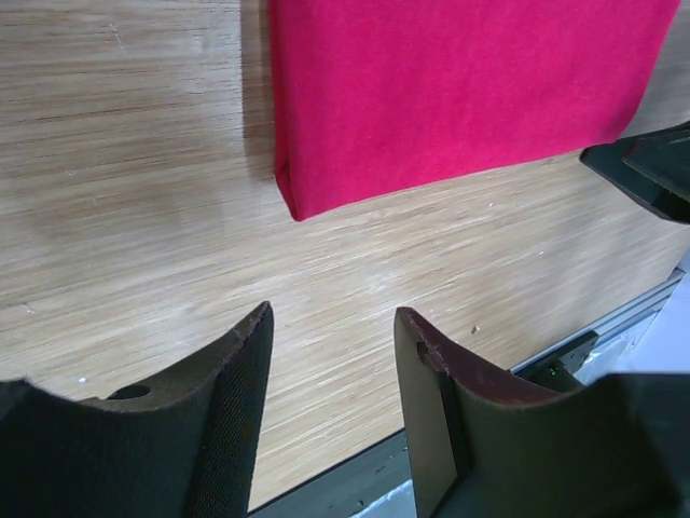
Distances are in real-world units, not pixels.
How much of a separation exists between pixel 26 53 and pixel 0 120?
0.020 metres

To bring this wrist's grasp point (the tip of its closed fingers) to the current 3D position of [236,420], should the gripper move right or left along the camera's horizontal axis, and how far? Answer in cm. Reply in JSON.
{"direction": "left", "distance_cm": 2.1}

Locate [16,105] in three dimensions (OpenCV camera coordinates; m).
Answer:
(-0.092, -0.044, 0.117)

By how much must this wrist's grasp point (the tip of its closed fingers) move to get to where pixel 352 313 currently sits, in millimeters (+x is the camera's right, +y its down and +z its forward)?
(7, 12, 100)

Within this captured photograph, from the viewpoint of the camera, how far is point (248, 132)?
0.513 ft

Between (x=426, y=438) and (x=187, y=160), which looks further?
(x=187, y=160)

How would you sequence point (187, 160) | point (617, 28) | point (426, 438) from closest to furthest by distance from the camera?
point (426, 438)
point (187, 160)
point (617, 28)

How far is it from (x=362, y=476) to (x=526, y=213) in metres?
0.275

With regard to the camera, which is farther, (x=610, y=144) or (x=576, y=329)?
(x=576, y=329)

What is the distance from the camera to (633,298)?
547 mm

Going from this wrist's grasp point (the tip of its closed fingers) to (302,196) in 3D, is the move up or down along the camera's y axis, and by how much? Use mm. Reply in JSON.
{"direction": "up", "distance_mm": 42}

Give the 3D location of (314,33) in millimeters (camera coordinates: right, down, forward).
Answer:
(-10, -72, 134)

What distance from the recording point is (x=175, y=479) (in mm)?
61

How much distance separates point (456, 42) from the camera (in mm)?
168

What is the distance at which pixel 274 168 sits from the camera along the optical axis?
170 millimetres

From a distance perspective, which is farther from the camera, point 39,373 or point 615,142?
point 615,142

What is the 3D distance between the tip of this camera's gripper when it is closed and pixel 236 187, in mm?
64

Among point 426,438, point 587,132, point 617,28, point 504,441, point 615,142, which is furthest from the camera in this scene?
point 615,142

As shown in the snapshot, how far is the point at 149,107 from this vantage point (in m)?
0.134

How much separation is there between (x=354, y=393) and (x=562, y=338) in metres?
0.302

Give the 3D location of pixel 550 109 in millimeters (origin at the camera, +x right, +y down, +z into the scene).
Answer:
(106, -79, 217)

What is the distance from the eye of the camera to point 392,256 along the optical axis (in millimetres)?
240

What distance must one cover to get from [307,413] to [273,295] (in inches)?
4.60

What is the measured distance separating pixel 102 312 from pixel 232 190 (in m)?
0.070

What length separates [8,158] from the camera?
12.2 cm

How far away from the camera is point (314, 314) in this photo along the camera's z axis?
23.2 cm

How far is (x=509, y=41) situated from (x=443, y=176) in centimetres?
6.4
